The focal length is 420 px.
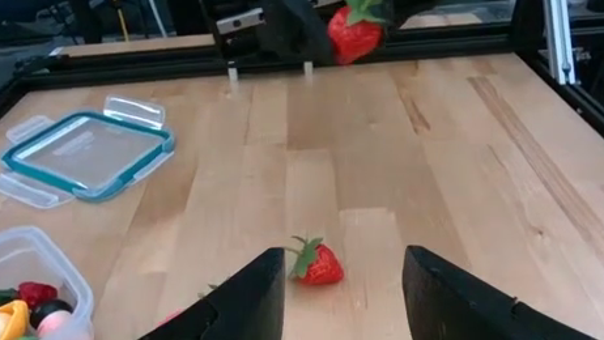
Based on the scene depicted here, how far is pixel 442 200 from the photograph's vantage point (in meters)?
0.375

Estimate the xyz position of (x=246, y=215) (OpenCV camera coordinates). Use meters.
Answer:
(-0.050, 0.041, 0.379)

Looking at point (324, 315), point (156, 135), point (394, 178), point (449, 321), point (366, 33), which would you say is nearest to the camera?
point (449, 321)

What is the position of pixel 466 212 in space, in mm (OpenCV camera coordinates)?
(141, 37, 360)

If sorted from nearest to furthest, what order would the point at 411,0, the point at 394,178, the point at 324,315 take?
1. the point at 324,315
2. the point at 411,0
3. the point at 394,178

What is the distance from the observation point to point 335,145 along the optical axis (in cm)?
45.6

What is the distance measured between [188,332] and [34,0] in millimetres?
3098

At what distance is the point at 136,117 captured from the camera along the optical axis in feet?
1.680

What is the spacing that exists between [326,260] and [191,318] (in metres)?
0.242

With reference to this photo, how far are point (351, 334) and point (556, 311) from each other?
0.140m

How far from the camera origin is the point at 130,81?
621mm

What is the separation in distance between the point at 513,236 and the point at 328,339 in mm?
175

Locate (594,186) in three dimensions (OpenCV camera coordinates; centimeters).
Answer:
(26.3, 1.5, 37.5)

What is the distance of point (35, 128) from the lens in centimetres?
51.7

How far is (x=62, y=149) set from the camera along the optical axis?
18.81 inches

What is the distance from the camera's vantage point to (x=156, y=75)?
0.621 metres

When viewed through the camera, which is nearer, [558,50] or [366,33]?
[366,33]

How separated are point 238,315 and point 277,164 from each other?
37.0 cm

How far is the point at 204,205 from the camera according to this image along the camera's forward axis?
0.393m

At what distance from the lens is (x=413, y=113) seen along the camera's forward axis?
0.500m

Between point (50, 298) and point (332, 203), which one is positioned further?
point (332, 203)

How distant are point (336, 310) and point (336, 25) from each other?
0.189 meters

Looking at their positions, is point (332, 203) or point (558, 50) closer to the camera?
point (332, 203)
